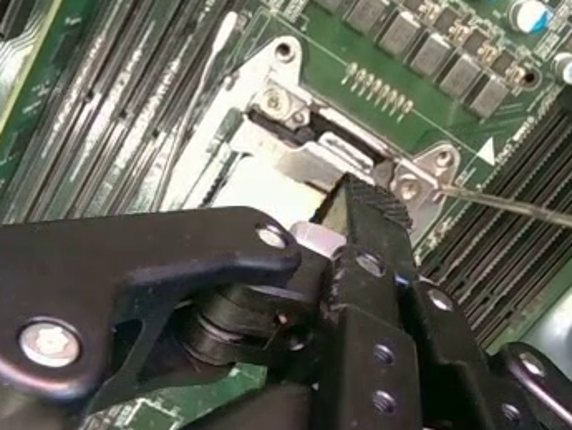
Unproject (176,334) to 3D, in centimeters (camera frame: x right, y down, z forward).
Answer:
(-1.9, 2.1, 11.4)

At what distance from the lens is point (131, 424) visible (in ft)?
0.80

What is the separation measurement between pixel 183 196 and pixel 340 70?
0.06 metres

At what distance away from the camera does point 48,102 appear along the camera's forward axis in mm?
193

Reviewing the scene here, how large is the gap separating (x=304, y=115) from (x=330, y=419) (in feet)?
0.41

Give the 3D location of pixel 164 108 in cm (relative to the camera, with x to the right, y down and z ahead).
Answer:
(-3.5, -3.0, 19.4)

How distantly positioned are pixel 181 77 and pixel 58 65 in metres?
0.03

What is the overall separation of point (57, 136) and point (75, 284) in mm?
127

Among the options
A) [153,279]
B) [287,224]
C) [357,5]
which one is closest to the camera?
[153,279]

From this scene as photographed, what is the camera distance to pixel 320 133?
0.637ft

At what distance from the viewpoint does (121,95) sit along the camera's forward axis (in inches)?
7.57

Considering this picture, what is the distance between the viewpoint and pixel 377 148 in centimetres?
19.1

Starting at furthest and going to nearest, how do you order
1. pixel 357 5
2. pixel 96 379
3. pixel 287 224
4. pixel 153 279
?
pixel 287 224
pixel 357 5
pixel 153 279
pixel 96 379

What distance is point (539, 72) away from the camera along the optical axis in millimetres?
187

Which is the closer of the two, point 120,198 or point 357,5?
point 357,5

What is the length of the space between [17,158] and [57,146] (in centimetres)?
1.2

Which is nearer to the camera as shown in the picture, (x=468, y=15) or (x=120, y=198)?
(x=468, y=15)

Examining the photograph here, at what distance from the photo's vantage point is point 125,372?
98 mm

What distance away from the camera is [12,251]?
0.266ft

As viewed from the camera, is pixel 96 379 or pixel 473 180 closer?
pixel 96 379

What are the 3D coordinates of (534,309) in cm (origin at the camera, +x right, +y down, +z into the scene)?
(8.4, 3.2, 21.7)

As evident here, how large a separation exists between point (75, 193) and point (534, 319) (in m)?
0.16

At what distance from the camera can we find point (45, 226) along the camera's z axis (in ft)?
0.29
